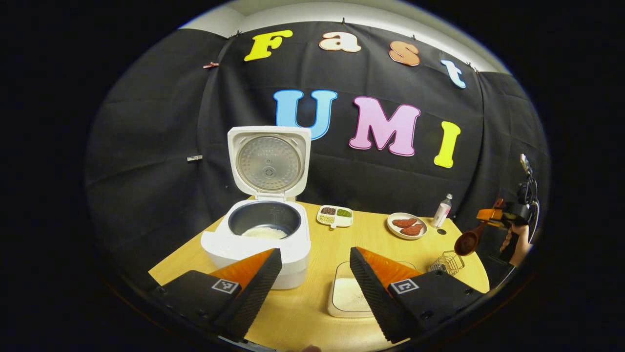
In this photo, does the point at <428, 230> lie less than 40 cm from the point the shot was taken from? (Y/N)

N

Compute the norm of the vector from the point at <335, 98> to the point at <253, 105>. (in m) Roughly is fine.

It comes to 0.45 m.

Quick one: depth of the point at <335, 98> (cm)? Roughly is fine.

The depth is 67 cm.

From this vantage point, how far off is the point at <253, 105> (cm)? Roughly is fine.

It's 74 cm away.

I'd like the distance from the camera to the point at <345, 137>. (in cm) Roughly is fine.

73 cm from the camera.

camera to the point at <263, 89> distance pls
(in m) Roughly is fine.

About 0.69 m.

